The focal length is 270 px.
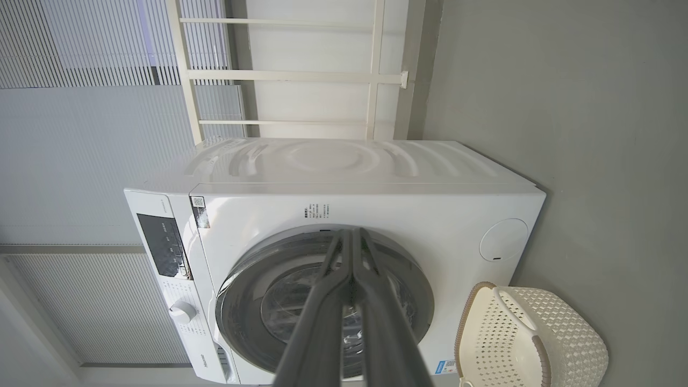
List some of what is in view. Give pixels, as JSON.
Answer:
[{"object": "white rack", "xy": [300, 76]}, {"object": "machine", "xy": [344, 172]}]

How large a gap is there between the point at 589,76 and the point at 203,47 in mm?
1219

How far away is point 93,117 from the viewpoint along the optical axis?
1.180 m

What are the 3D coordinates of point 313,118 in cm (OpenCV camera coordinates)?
(-12.8, -32.5, 118.0)

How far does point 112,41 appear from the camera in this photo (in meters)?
1.064

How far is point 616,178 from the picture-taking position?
0.381 m

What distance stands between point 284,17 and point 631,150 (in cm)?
111.8

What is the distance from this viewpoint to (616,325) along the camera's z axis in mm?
372

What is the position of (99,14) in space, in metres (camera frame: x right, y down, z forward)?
(-0.985, -0.718, 1.021)

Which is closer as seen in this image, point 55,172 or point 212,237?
point 212,237

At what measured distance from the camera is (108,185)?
1.316m

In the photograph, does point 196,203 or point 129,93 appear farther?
point 129,93

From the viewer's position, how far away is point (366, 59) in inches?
43.74

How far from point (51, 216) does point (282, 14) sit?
1.613 meters

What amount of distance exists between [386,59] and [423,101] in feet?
0.811

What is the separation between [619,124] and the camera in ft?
1.249

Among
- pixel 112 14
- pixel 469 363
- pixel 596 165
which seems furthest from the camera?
pixel 112 14

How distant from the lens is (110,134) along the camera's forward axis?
121.7cm
